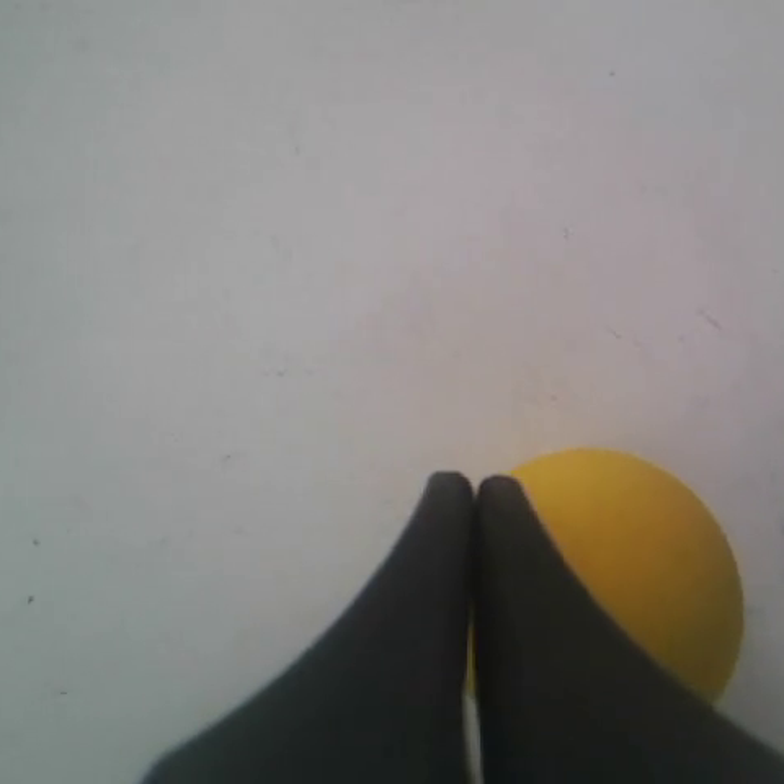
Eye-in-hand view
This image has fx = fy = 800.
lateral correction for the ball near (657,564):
right
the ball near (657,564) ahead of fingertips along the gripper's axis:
0.022 m
